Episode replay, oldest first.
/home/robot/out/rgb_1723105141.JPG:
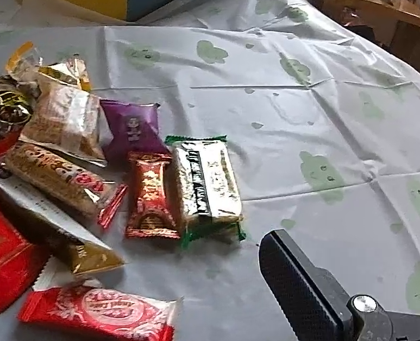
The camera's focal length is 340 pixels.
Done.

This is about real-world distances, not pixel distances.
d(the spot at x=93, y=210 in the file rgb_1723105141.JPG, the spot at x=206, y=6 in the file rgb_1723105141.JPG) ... 79 cm
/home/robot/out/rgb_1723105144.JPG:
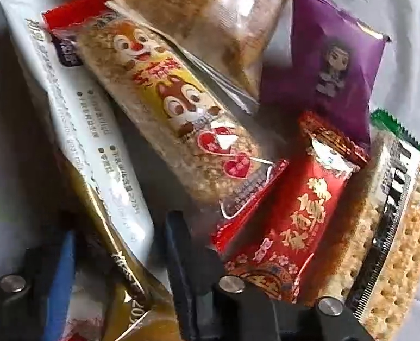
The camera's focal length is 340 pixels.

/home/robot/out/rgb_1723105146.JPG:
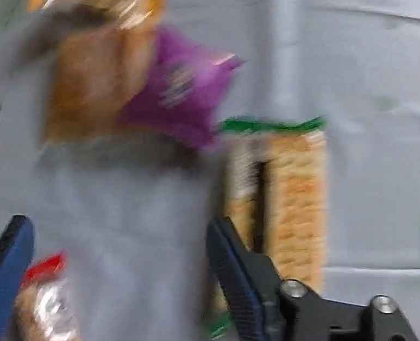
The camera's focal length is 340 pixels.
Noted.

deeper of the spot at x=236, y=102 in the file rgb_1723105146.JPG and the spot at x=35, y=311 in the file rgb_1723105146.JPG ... the spot at x=236, y=102 in the file rgb_1723105146.JPG
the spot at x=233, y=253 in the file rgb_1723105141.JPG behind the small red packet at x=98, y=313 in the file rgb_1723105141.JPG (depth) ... 7 cm
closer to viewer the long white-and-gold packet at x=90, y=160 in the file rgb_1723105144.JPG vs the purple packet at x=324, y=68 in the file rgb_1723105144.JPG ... the long white-and-gold packet
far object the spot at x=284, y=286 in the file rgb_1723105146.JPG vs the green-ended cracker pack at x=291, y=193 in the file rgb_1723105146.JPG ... the green-ended cracker pack at x=291, y=193 in the file rgb_1723105146.JPG
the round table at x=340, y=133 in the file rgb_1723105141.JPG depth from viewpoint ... 36 cm
